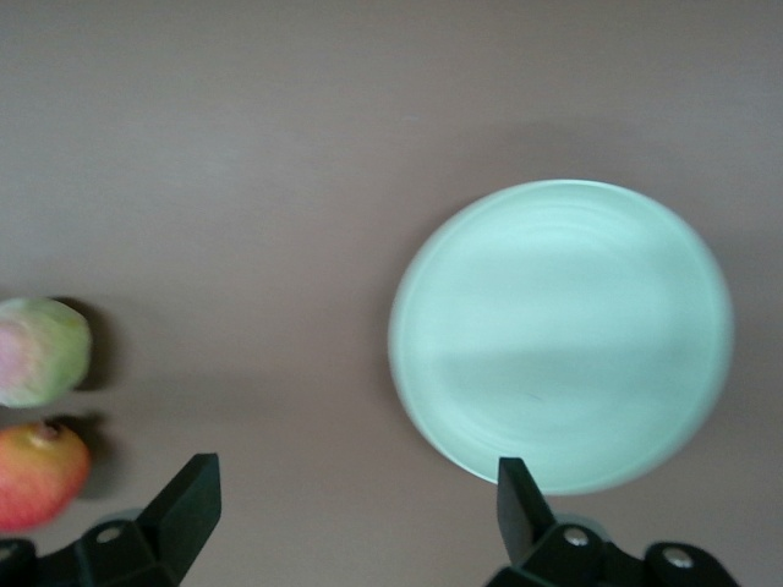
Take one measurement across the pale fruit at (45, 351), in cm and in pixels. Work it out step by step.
True span ≈ 7.5 cm
Edges: (45, 299), (45, 404)
Apparent span = 404 − 299 = 105 px
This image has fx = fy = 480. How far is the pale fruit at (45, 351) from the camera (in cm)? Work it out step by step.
Depth = focal length × true span / apparent span = 480 × 7.5 / 105 = 34.3 cm
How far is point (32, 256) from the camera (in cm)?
36.7
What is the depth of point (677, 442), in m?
0.35
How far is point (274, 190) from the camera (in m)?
0.35
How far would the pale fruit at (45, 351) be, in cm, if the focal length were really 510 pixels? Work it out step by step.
Depth = focal length × true span / apparent span = 510 × 7.5 / 105 = 36.4 cm
